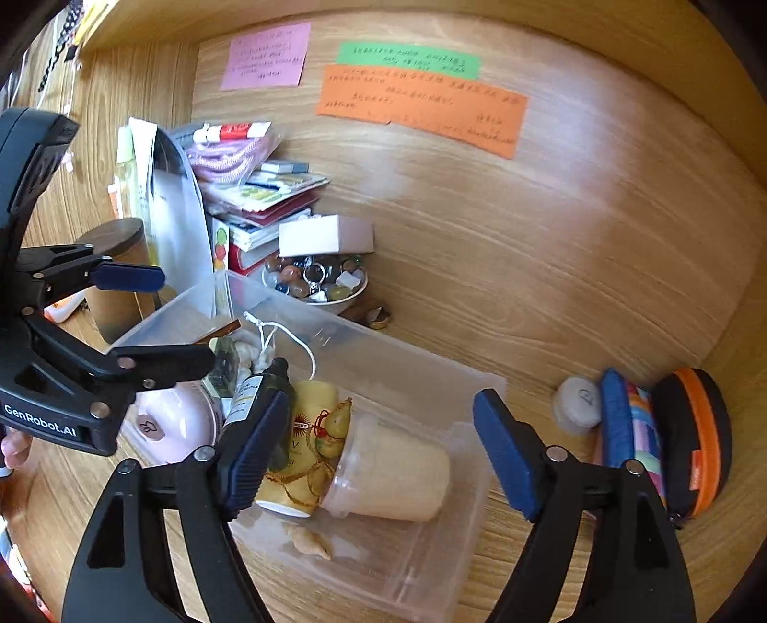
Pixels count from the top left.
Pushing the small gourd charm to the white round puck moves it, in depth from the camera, farther
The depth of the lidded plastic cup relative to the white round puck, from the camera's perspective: closer.
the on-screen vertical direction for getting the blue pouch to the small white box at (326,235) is up
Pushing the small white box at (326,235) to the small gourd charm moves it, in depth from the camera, closer
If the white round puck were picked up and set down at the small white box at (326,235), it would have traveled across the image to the left.
